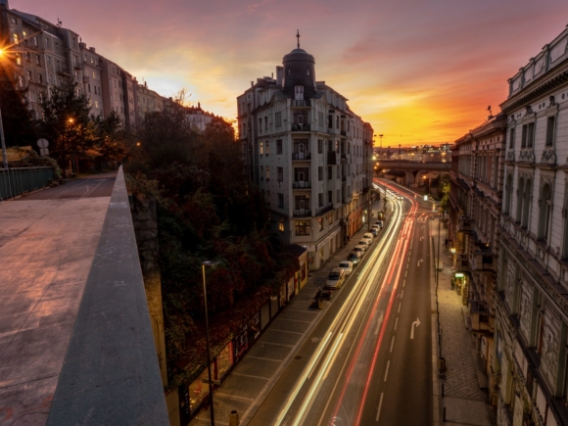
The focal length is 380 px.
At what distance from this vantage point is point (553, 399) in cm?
1120

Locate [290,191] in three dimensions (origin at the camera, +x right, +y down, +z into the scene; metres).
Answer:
(0.83, -2.24, 39.60)

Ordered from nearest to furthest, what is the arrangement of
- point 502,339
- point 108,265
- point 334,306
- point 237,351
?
point 108,265, point 502,339, point 237,351, point 334,306

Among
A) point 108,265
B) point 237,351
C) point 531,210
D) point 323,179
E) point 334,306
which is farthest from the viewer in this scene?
point 323,179

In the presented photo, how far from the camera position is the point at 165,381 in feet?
53.0

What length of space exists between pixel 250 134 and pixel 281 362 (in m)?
32.8

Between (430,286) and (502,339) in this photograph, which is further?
(430,286)

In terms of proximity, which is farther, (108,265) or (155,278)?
(155,278)

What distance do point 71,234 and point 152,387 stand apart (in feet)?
27.8

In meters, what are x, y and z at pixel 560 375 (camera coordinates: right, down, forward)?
(8.90, 5.24, 11.25)

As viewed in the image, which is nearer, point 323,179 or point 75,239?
point 75,239

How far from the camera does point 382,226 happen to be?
213 feet

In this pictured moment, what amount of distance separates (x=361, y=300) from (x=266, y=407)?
1574cm

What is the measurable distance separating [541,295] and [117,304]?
50.5 ft

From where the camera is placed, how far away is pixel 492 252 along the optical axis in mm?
21741

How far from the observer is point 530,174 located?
15.2m

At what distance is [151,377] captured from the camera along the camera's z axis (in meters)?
1.87

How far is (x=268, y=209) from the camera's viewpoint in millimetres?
39431

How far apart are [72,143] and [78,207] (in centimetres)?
2820

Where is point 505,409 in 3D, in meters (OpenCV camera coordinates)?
(10.43, 9.25, 16.73)

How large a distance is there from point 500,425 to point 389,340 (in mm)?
9692

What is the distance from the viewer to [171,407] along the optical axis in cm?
1746

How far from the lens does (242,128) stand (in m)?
54.8
